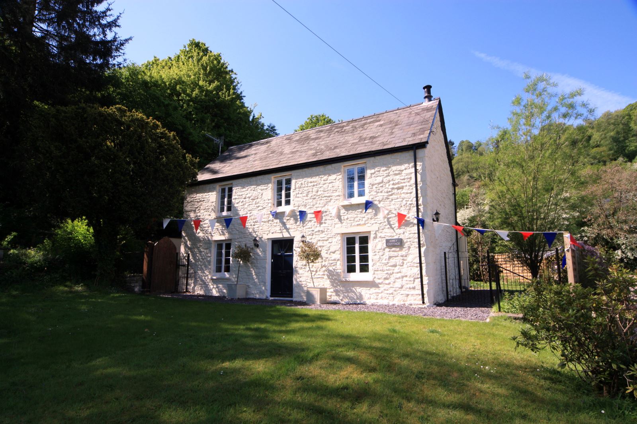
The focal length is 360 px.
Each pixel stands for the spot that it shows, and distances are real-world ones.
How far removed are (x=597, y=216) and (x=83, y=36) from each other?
25.9m

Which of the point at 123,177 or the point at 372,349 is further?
the point at 123,177

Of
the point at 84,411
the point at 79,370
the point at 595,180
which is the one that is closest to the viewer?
the point at 84,411

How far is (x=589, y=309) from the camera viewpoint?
381 cm

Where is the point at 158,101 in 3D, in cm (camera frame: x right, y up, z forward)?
(-1006, 695, 2239)

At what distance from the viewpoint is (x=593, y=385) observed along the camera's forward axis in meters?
3.90

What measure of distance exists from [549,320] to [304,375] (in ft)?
9.39

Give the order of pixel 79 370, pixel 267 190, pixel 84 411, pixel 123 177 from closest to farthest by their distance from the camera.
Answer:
pixel 84 411, pixel 79 370, pixel 123 177, pixel 267 190

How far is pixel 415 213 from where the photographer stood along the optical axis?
1107 centimetres

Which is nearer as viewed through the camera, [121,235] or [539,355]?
[539,355]

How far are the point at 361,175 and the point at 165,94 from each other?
59.2 feet

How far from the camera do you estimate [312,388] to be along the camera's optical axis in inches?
157

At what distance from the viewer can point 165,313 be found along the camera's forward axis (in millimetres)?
8789

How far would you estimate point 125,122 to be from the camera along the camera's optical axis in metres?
12.2

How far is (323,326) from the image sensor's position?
282 inches

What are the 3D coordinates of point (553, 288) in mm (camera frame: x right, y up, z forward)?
(2707, -886, 4113)

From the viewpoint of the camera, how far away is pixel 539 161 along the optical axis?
13.1 meters

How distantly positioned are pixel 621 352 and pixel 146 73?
30589 millimetres

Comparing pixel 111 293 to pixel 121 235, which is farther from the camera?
pixel 121 235

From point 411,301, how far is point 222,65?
26792 millimetres

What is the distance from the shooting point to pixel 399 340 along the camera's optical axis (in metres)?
5.86

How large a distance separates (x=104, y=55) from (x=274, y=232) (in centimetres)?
931

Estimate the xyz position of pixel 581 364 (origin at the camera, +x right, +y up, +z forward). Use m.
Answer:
(2.84, -1.65, 3.85)
